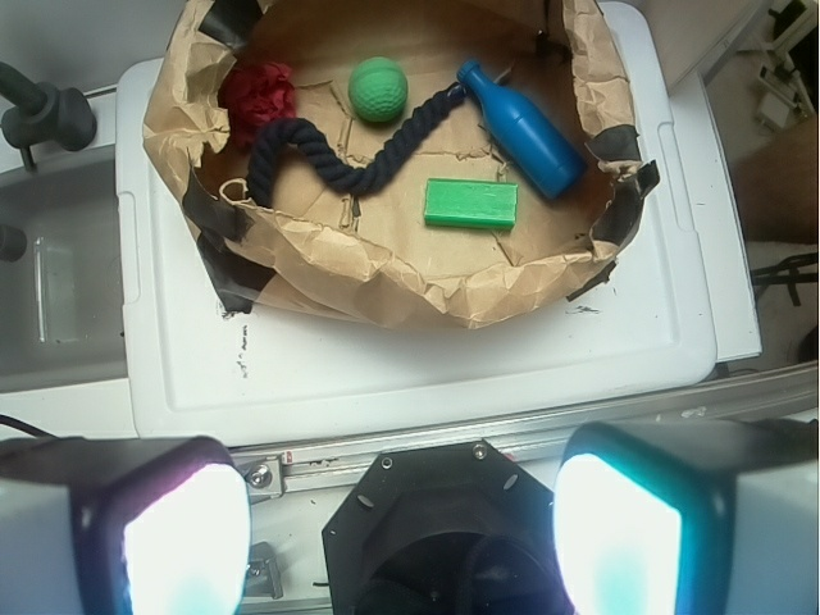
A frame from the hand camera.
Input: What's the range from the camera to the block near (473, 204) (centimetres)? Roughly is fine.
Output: 28 centimetres
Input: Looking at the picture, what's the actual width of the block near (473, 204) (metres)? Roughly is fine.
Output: 0.03 metres
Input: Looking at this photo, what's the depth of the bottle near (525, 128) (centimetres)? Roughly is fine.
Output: 27 centimetres
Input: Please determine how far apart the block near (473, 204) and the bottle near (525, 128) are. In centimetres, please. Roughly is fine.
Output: 6 centimetres
